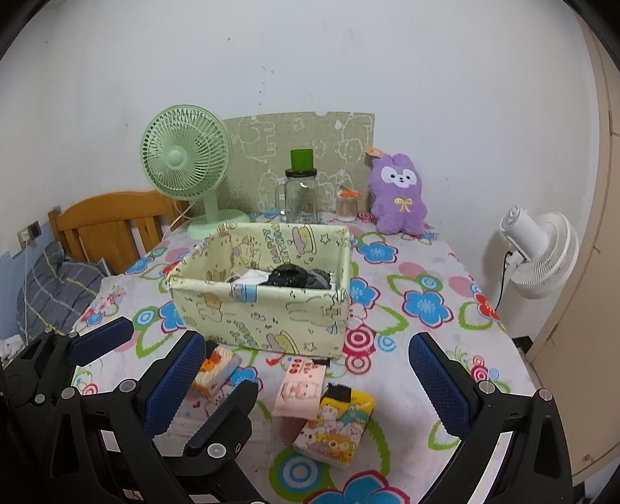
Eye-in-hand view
How much is the distance from the tabletop located at (428, 269) to the cartoon tissue pack located at (340, 425)? In cm, please.
Answer:
roughly 33.0 centimeters
Distance of the cartoon tissue pack located at (340, 425) from the lens? In cm, please.
Answer:
The depth is 16.4 centimeters.
What's the distance from my viewpoint to the fabric storage box located at (265, 305)? In cm, please.
Answer:
The camera is 22.6 centimeters from the fabric storage box located at (265, 305).
What's the range from the camera to point (196, 141)? In cm, please.
Answer:
Its depth is about 40.8 centimeters.
